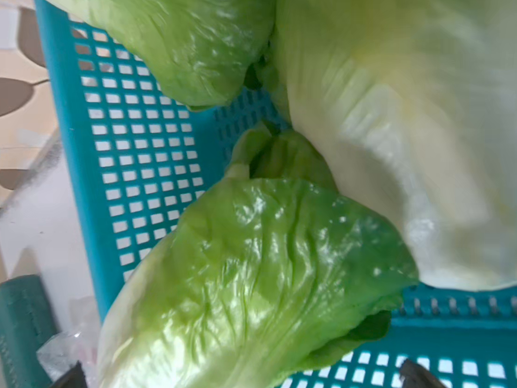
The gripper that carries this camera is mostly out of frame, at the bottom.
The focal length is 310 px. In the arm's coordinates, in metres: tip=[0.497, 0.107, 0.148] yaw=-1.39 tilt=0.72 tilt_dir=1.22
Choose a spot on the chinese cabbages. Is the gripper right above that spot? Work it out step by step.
Chinese cabbages: pixel (245, 293)
Where the gripper would land: (277, 354)
Gap right in the picture ≈ -0.009 m
Gap up in the picture ≈ 0.021 m
Picture right, in the arm's axes = (cos(yaw), sin(yaw)) = (cos(-1.39), sin(-1.39)) = (0.180, -0.984)
Picture up, in the arm's axes = (-sin(yaw), cos(yaw)) = (0.984, 0.180)
Move = gap right × picture right + gap up × picture up = -0.009 × (0.180, -0.984) + 0.021 × (0.984, 0.180) = (0.019, 0.013) m
Target = tip + move = (0.497, 0.107) + (0.019, 0.013) = (0.516, 0.120) m
Distance to move = √(0.019² + 0.013²) = 0.023 m
Lined up (within 0.02 m)? 0.023 ≥ 0.02, so no
